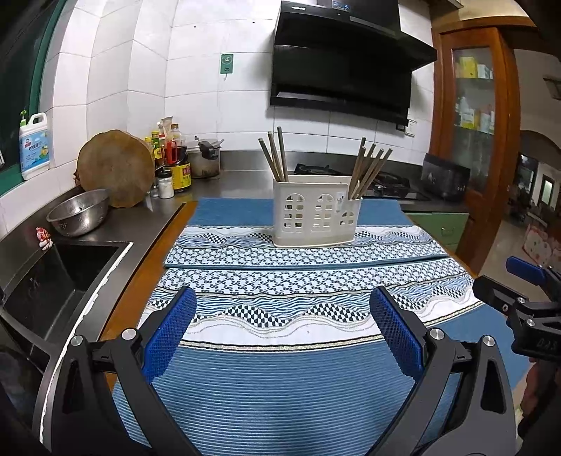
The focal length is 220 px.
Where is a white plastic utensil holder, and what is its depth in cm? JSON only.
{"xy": [314, 214], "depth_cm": 43.8}
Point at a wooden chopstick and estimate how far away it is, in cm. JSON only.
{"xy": [271, 165], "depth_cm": 38.1}
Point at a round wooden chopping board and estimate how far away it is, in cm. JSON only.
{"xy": [115, 160], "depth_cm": 58.8}
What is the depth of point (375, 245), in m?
0.470
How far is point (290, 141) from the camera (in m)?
1.198
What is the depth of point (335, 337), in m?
0.266
